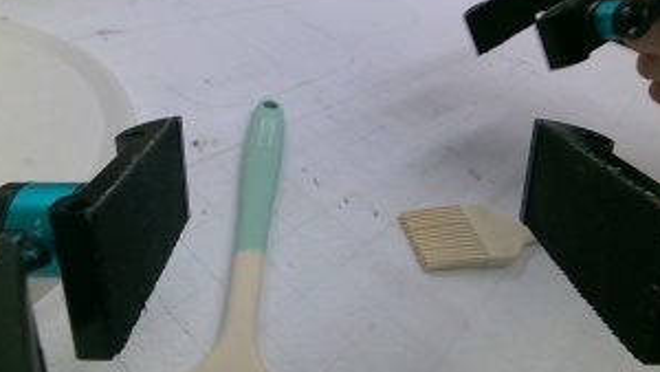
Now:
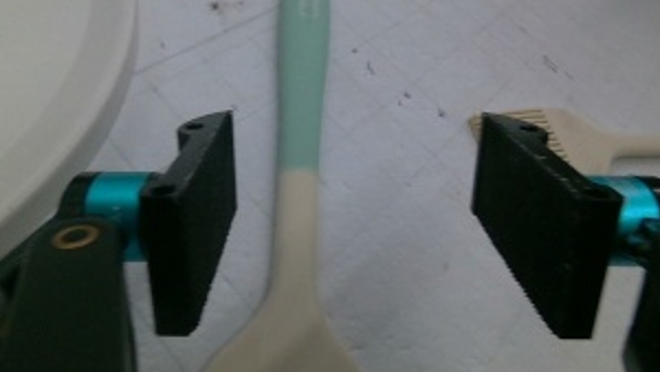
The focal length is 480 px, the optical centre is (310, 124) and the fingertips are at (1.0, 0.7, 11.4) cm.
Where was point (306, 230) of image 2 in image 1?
[252, 293]
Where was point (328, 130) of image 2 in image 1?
[277, 226]
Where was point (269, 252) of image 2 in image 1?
[222, 312]
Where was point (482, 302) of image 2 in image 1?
[403, 355]
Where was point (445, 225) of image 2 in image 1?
[373, 295]
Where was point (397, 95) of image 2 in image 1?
[337, 201]
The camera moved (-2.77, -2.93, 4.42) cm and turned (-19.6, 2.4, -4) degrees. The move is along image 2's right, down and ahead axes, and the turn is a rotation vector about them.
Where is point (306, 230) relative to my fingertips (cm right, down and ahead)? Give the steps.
Same point in image 1: (252, 293)
Lens distortion: small
Corrected for the turn = (252, 293) rotated by (19.6, -2.4, 4) degrees = (230, 118)
Disparity in y = 118 - 230 = -112 px
Pixels from centre = 118 - 124 = -6 px
Depth = (focal length * move down - pixels from centre * move ahead) / disparity = (480 * (-2.93) - (-6) * 4.42) / (-112) = (-1406.4 - (-26.52)) / (-112) = -1379.88 / (-112) = 12.3 cm
Right of the camera = (x - centre x) * depth / focal length = (306 - 310) * 12.3 / 480 = -0.1 cm
Down from the camera = (y - centre y) * depth / focal length = (230 - 124) * 12.3 / 480 = 2.7 cm
From the fingertips = (right, down, depth) - fingertips = (-0.1, 2.7, 12.3) - (1.0, 0.7, 11.4) = (-1.1, 2.0, 0.9) cm
Between the fingers? no
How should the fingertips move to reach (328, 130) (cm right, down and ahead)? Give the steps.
Same point in image 1: (277, 226)
Lens distortion: small
Corrected for the turn = (277, 226) rotated by (19.6, -2.4, 4) degrees = (256, 57)
Disparity in y = 57 - 130 = -73 px
Pixels from centre = 57 - 124 = -67 px
Depth = (focal length * move down - pixels from centre * move ahead) / disparity = (480 * (-2.93) - (-67) * 4.42) / (-73) = (-1406.4 - (-296.14)) / (-73) = -1110.26 / (-73) = 15.2 cm
Right of the camera = (x - centre x) * depth / focal length = (328 - 310) * 15.2 / 480 = 0.6 cm
Down from the camera = (y - centre y) * depth / focal length = (130 - 124) * 15.2 / 480 = 0.2 cm
From the fingertips = (right, down, depth) - fingertips = (0.6, 0.2, 15.2) - (1.0, 0.7, 11.4) = (-0.4, -0.5, 3.8) cm
Between the fingers? no
